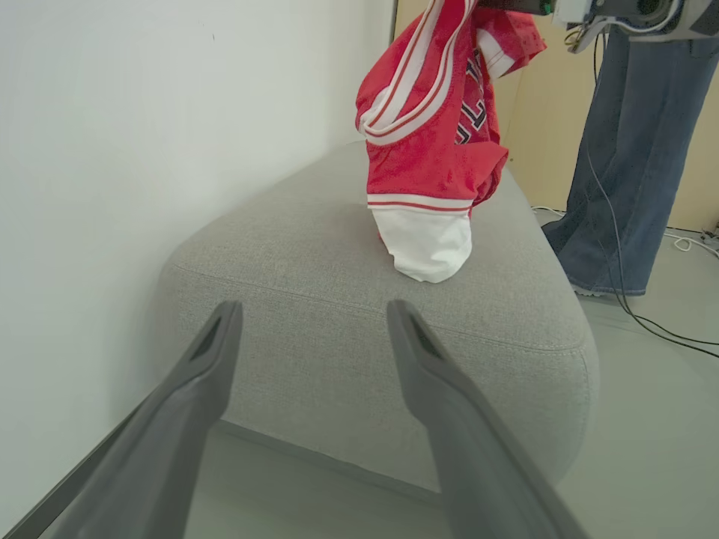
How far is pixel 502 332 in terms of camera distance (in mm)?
374

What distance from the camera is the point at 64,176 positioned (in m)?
0.35

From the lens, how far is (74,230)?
1.229ft

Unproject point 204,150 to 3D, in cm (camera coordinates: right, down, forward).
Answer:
(-24.7, -19.0, 55.5)

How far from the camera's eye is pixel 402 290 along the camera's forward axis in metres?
0.40

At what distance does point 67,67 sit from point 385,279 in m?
0.39

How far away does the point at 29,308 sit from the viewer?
13.58 inches

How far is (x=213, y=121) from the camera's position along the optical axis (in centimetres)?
55.6

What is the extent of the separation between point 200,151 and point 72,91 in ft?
0.73

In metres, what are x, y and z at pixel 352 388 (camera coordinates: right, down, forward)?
(-0.008, 0.128, 0.395)

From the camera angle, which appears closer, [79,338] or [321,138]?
[79,338]

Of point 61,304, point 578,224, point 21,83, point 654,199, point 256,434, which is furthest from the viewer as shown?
point 578,224

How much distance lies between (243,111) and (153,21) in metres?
0.23

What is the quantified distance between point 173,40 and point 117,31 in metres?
0.09

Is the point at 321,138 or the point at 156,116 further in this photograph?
the point at 321,138

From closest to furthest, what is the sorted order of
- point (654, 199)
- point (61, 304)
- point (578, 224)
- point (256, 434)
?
point (61, 304)
point (256, 434)
point (654, 199)
point (578, 224)

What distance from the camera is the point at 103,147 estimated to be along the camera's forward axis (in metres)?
0.39

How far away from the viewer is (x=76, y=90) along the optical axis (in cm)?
33.3

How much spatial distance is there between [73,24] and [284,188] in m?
0.37

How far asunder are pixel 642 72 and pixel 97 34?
3.158ft

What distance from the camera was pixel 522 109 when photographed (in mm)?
1608

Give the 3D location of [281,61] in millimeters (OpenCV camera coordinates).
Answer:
(-155, -417, 700)

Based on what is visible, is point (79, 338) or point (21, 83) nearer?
point (21, 83)
